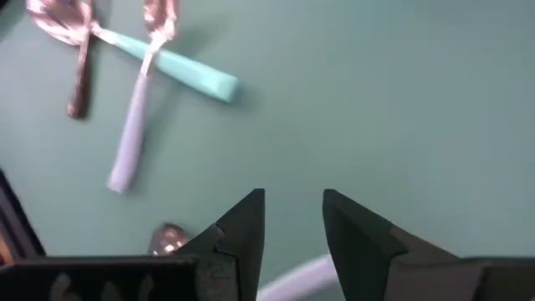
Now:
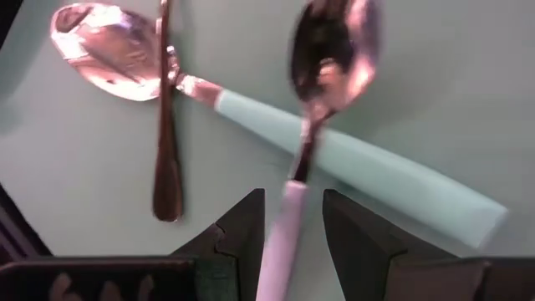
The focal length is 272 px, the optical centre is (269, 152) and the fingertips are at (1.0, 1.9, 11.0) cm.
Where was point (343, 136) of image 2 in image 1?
[169, 53]
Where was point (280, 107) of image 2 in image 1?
[143, 41]
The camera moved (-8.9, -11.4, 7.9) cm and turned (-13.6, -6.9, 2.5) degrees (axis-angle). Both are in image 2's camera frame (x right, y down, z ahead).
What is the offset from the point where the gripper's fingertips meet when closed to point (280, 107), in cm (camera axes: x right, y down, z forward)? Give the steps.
Same point in image 1: (143, 41)
Lens distortion: small
With the camera's turn undone = (143, 41) rotated by (13.6, 6.9, -2.5) degrees = (161, -30)
Shift in y = -30 - 107 = -137 px
Pixels from centre = -30 - 152 = -182 px
Depth = (focal length * move down - pixels from centre * move ahead) / shift = (272 * (-11.4) - (-182) * 7.9) / (-137) = (-3100.8 - (-1437.8)) / (-137) = -1663 / (-137) = 12.1 cm
Right of the camera = (x - centre x) * depth / focal length = (280 - 269) * 12.1 / 272 = 0.5 cm
Down from the camera = (y - centre y) * depth / focal length = (107 - 152) * 12.1 / 272 = -2.0 cm
Offset = (right, down, depth) - fingertips = (0.5, -2.0, 12.1) - (1.0, 1.9, 11.0) = (-0.5, -3.9, 1.1) cm
Between the fingers? no
